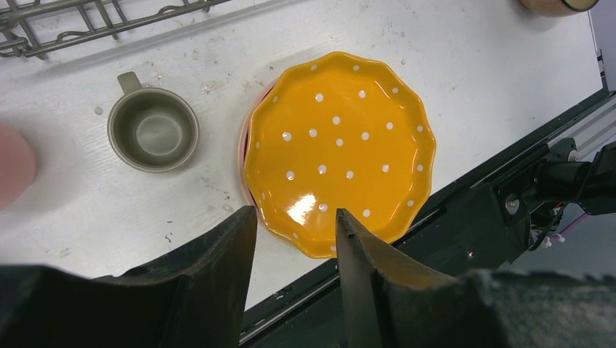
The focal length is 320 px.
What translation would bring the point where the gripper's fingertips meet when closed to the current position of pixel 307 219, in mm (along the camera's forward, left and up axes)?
(155, -6, -23)

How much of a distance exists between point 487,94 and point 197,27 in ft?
1.302

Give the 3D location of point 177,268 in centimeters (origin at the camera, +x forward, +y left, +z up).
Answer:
(7.6, 3.1, -2.2)

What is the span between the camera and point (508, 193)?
469mm

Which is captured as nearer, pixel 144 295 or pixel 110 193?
pixel 144 295

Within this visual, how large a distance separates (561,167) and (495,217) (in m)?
0.119

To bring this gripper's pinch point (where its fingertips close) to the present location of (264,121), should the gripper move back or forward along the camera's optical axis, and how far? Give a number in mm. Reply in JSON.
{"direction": "forward", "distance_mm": 133}

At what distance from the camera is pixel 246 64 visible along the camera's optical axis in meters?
0.321

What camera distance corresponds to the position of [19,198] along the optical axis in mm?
256

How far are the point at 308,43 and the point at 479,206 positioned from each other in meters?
0.333

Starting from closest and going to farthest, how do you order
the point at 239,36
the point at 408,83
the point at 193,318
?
the point at 193,318
the point at 239,36
the point at 408,83

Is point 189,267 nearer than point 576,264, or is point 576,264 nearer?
point 189,267

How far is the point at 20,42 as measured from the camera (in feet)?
0.803

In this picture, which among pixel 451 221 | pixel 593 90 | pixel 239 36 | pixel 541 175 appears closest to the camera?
pixel 239 36

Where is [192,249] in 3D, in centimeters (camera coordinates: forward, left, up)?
(9.1, 3.3, -2.1)

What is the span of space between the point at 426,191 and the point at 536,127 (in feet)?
1.020

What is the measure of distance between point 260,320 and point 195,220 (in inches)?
5.26

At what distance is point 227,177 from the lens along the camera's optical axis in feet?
1.049

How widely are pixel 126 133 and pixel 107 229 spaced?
92 millimetres

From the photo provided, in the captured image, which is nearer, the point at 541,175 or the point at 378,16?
the point at 378,16

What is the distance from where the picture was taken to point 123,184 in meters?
0.285

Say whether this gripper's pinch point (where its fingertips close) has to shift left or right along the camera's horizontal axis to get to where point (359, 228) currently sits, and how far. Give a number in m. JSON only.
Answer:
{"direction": "right", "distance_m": 0.024}

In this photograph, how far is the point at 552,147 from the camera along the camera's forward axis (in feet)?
1.665

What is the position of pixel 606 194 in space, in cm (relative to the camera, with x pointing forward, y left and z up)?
(38.6, -37.4, -2.1)

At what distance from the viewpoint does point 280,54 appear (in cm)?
33.3

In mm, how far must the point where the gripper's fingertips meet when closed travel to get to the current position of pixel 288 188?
148

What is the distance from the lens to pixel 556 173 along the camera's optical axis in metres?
0.456
